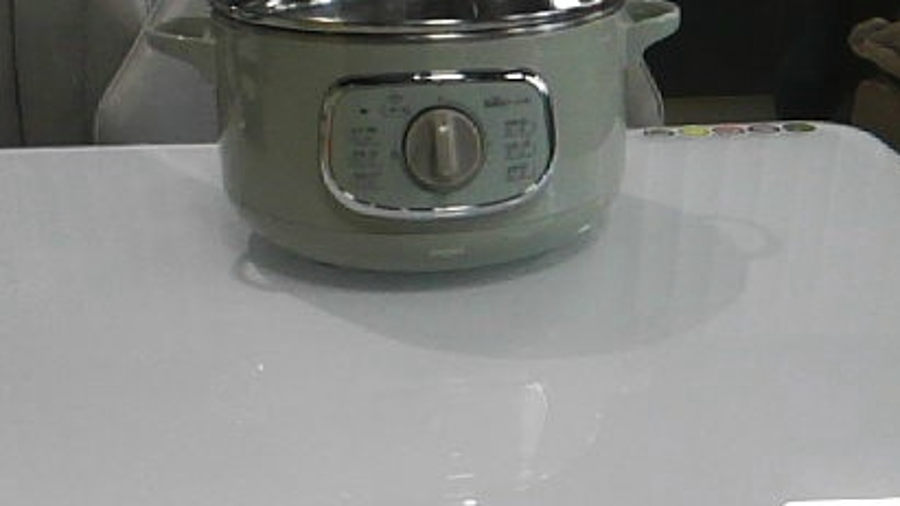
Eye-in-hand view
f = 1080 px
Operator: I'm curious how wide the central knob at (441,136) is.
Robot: 0.040 m
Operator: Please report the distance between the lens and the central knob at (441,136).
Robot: 0.540 m
